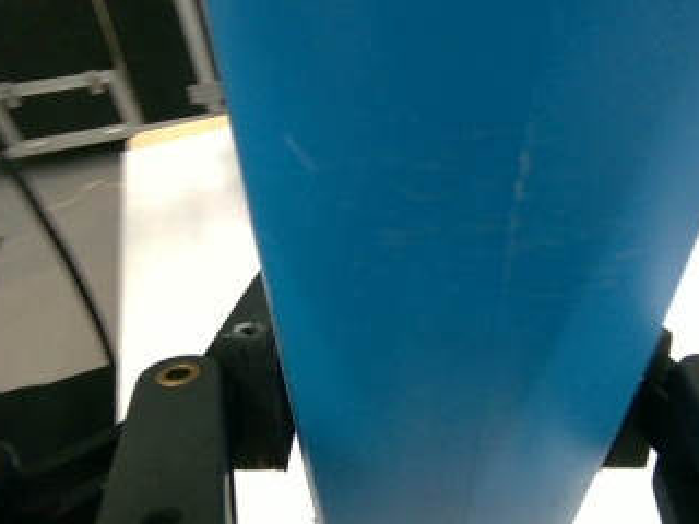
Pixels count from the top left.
The spot at (143, 112) to the spot at (5, 46), how far (centimeters)?

45.8 centimeters

Which of the two, the spot at (95, 477) or the spot at (143, 112), is further from the camera?

the spot at (143, 112)

Can you tell how far the spot at (527, 330) is from the camera (centimeters)?

4.9 centimeters

What's the camera depth reading for the spot at (51, 435) (centimeters)?

42.4 centimeters

depth from camera for the spot at (7, 68)
(in centimeters)

174.9 centimeters

Guess how far the spot at (490, 433) is from the lens. (in centimeters)

6.0 centimeters

Could you estimate how far the spot at (5, 46) is from the camera (centimeters)?

170.4 centimeters

How far is the spot at (95, 477) located from the spot at (527, 330) (centimeters)?

6.0 centimeters

